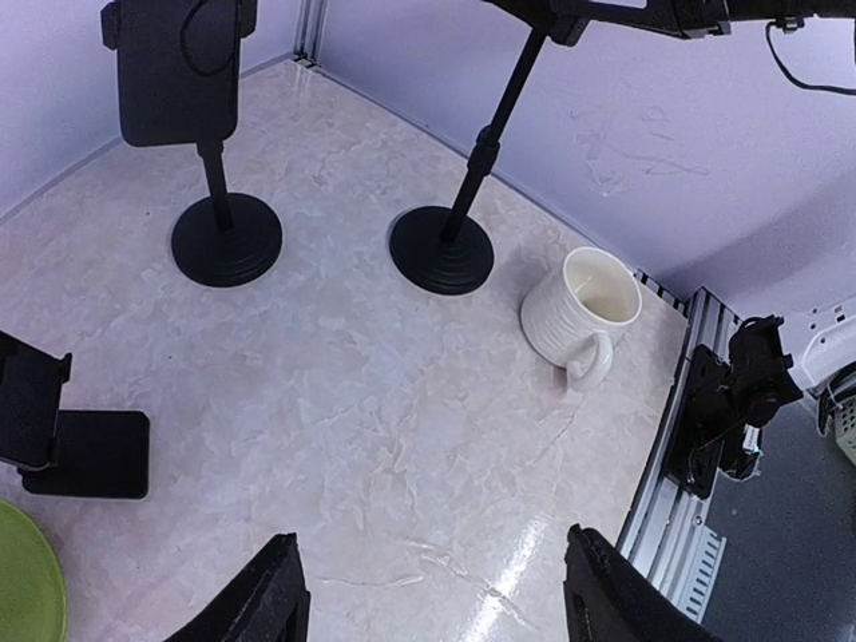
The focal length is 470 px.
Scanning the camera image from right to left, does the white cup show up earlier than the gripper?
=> yes
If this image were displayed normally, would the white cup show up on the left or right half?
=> right
